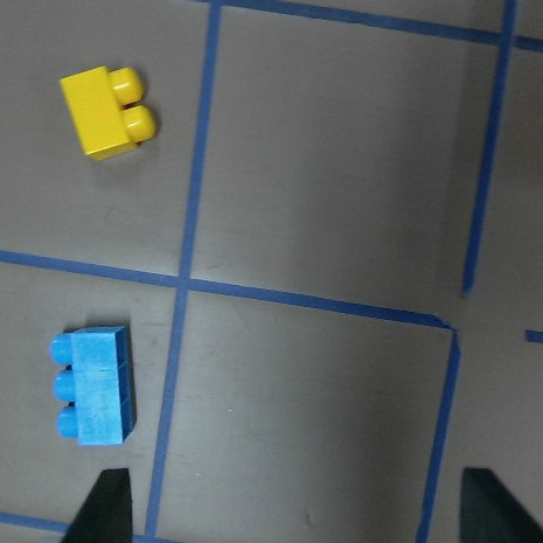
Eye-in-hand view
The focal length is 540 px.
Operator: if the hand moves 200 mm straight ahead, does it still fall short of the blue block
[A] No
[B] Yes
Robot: B
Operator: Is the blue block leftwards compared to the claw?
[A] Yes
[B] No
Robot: A
